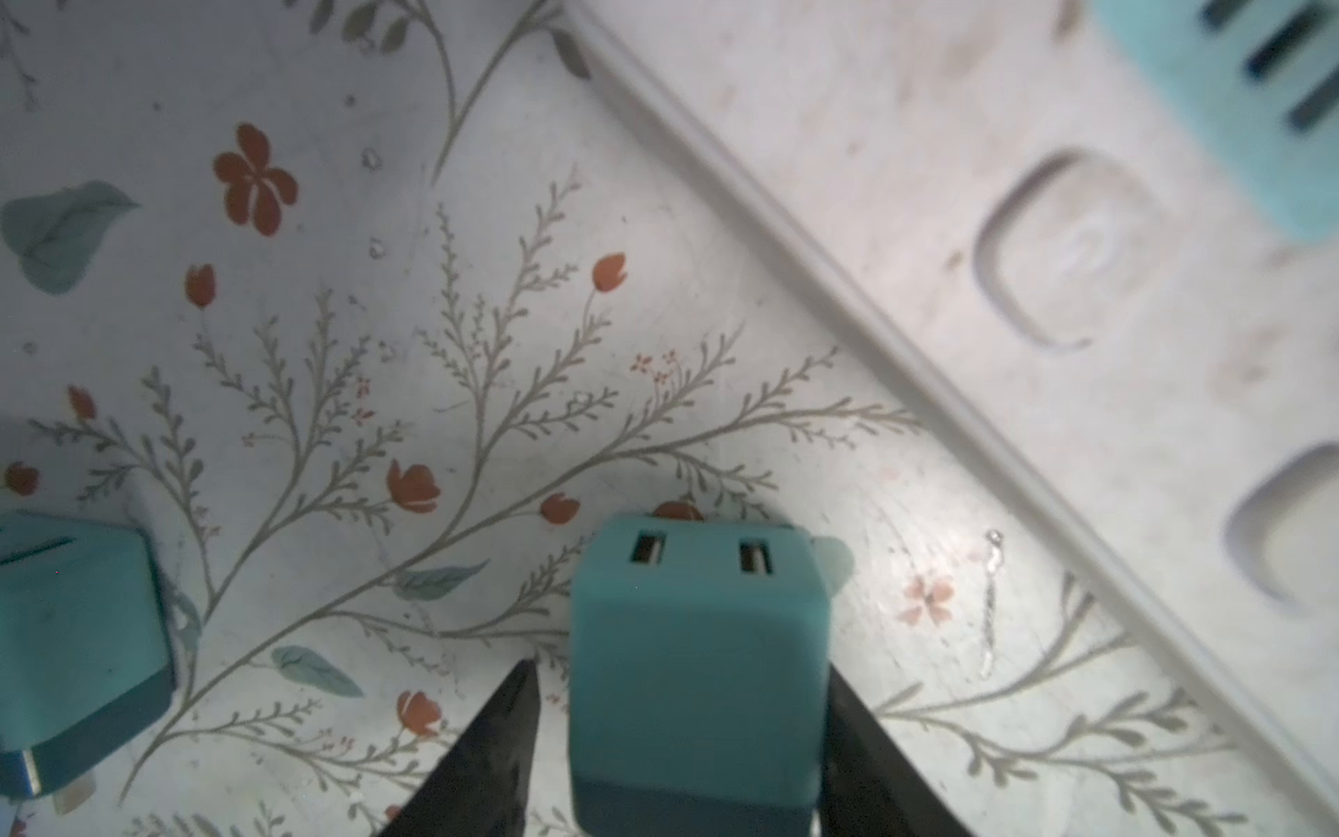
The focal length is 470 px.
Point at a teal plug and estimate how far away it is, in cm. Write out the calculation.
Pixel: (699, 602)
Endpoints: (571, 676), (827, 679)
Apparent size = √((827 - 571)² + (679 - 676)²) = 256 px
Physical size ≈ 3.9 cm
Depth = focal length × physical size / apparent size = 470 × 3.9 / 256 = 7.2 cm
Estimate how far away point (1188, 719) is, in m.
0.090
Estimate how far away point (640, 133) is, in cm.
7.9
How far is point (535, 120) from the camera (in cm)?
8.0
